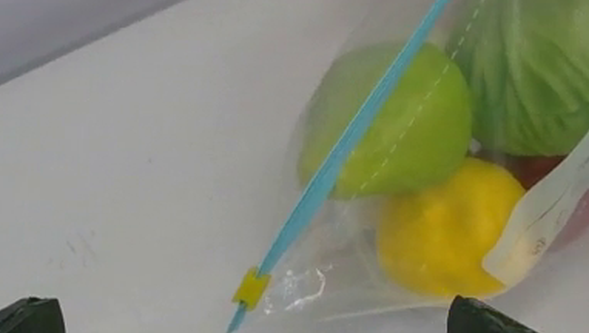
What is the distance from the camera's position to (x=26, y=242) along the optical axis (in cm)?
54.9

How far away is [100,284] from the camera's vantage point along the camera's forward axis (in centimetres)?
51.3

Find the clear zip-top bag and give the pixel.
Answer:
[310, 289]

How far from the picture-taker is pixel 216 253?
514mm

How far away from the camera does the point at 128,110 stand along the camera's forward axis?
621 mm

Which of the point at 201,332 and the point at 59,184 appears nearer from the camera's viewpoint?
the point at 201,332

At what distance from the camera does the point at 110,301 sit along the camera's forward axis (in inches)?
19.79

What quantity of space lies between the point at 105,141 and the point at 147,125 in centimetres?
4.0

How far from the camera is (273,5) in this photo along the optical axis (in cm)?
67.2

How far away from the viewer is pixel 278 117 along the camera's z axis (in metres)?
0.586

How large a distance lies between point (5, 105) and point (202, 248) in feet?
0.923

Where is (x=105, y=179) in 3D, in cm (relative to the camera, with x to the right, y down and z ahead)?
(-16.5, 1.2, 57.6)

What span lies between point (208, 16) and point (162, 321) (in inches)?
12.84

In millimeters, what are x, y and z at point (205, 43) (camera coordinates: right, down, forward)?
(-87, -117, 656)

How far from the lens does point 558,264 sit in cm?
46.8

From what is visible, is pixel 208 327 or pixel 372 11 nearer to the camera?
pixel 208 327

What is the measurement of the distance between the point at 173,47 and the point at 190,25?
0.105 feet
